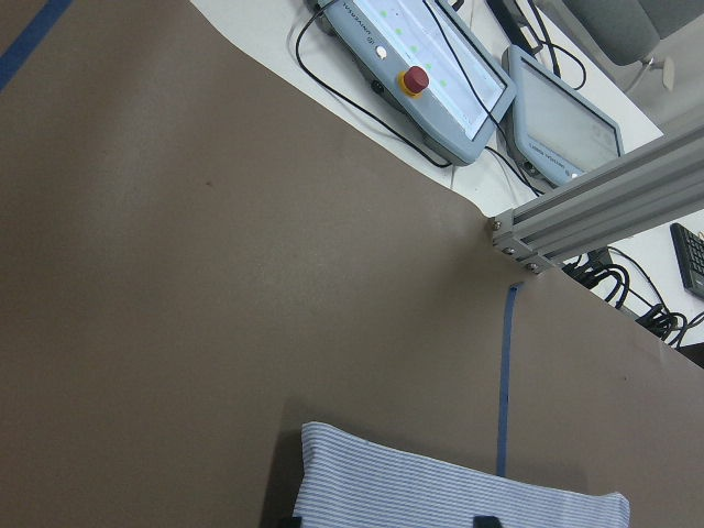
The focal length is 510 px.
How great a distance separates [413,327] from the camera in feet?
1.248

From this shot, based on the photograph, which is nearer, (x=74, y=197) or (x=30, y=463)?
(x=30, y=463)

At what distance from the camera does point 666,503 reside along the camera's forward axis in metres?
0.504

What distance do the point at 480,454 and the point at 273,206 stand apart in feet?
0.769

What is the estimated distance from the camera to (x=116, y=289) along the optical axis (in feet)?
0.874

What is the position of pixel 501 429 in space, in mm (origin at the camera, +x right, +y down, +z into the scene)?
(116, 127, 399)

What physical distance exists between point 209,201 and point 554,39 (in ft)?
2.952

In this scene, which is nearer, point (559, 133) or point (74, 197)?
point (74, 197)

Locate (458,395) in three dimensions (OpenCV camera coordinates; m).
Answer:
(0.079, 0.097, 0.384)

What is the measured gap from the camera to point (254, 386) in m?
0.293

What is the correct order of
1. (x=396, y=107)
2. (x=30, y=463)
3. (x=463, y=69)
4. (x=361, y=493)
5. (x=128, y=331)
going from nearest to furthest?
(x=30, y=463), (x=128, y=331), (x=361, y=493), (x=396, y=107), (x=463, y=69)

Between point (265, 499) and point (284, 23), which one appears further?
point (284, 23)

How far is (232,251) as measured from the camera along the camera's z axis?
314 millimetres

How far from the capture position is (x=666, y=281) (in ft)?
3.023

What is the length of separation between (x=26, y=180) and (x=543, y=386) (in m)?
0.411

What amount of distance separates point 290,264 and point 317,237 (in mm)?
32

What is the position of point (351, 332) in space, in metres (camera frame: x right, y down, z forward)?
(-0.001, 0.045, 0.346)

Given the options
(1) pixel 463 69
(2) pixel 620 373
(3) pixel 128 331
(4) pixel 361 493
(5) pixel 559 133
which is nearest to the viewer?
(3) pixel 128 331

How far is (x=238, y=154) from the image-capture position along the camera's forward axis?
34.0cm

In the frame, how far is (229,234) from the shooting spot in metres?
0.316

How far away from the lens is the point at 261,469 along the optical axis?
280 millimetres

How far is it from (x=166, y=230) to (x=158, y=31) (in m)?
0.141

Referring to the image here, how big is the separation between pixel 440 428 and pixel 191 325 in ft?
0.622
